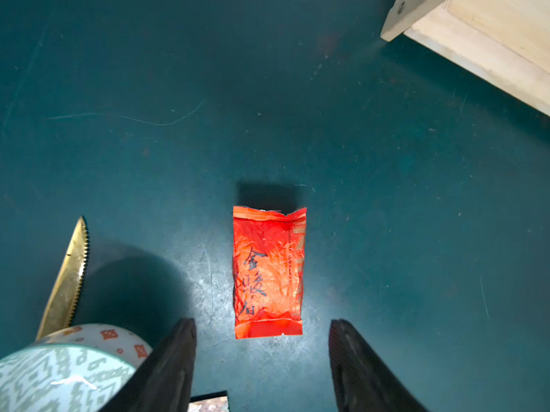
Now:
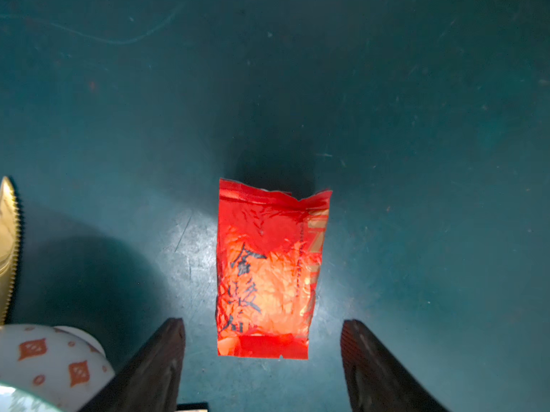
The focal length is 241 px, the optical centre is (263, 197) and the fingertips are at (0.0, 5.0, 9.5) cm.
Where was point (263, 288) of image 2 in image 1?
[266, 278]
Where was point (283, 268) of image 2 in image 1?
[279, 262]
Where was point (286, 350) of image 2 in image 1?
[286, 329]
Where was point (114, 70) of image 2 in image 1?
[160, 141]
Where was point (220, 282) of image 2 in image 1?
[236, 278]
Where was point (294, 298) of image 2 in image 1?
[288, 283]
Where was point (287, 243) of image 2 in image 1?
[280, 244]
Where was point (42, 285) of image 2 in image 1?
[99, 296]
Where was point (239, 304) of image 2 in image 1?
[251, 291]
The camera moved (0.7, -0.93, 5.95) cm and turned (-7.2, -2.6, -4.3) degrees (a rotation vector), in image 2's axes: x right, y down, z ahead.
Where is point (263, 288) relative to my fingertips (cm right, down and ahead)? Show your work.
Same point in image 1: (266, 278)
Lens distortion: small
Without the rotation = (266, 278) rotated by (7.2, 2.6, 4.3) degrees = (272, 246)
Disparity in y = 246 − 288 = -42 px
Pixels from centre = 246 − 197 = 49 px
Depth = (focal length × move down − pixels from centre × move ahead) ÷ disparity = (241 × (-0.93) − 49 × 5.95) ÷ (-42) = (-224.13 − 291.55) ÷ (-42) = -515.68 ÷ (-42) = 12.3 cm
Right of the camera ≈ 0.0 cm
Down from the camera ≈ 4.3 cm
Offset = (right, down, depth) − fingertips = (0.0, 4.3, 12.3) − (0.0, 5.0, 9.5) = (0.0, -0.7, 2.8) cm
If I closed now, would that point be between the fingertips? no
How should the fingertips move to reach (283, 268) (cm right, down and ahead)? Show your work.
Same point in image 1: (279, 262)
Lens distortion: small
Without the rotation = (279, 262) rotated by (7.2, 2.6, 4.3) degrees = (286, 232)
Disparity in y = 232 − 268 = -36 px
Pixels from centre = 232 − 197 = 35 px
Depth = (focal length × move down − pixels from centre × move ahead) ÷ disparity = (241 × (-0.93) − 35 × 5.95) ÷ (-36) = (-224.13 − 208.25) ÷ (-36) = -432.38 ÷ (-36) = 12.0 cm
Right of the camera ≈ 1.0 cm
Down from the camera ≈ 3.3 cm
Offset = (right, down, depth) − fingertips = (1.0, 3.3, 12.0) − (0.0, 5.0, 9.5) = (1.0, -1.7, 2.5) cm
If I closed now, would that point be between the fingertips? no
